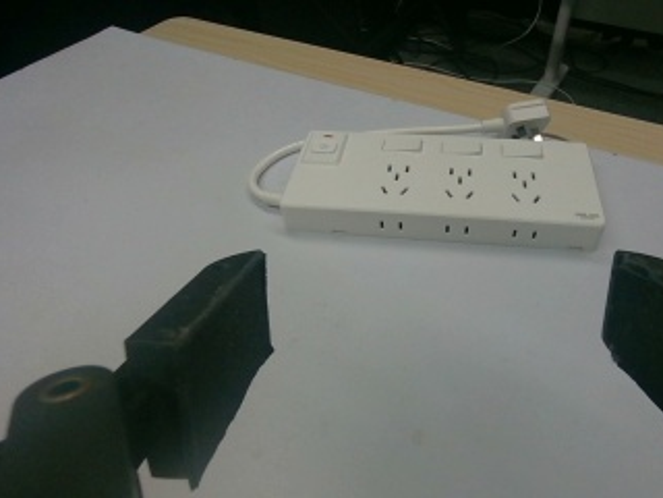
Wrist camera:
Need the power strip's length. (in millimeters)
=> 210
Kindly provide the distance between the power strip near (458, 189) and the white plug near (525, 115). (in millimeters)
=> 96
